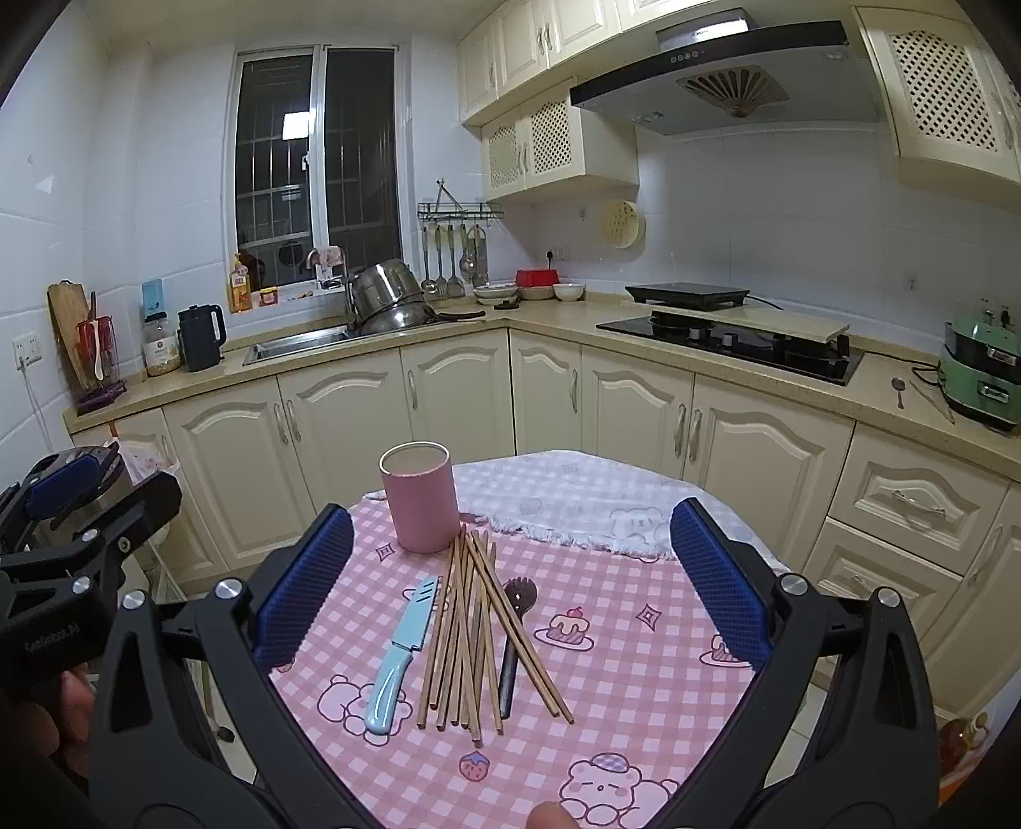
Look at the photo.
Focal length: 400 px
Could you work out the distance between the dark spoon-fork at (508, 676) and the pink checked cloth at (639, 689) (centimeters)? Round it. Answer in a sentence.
The straight-line distance between the dark spoon-fork at (508, 676) and the pink checked cloth at (639, 689) is 11 cm.
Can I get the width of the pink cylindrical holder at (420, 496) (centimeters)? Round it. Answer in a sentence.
Width-wise, the pink cylindrical holder at (420, 496) comes in at 8 cm.
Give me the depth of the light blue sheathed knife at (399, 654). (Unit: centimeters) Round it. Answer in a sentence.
The picture puts the light blue sheathed knife at (399, 654) at a depth of 28 cm.
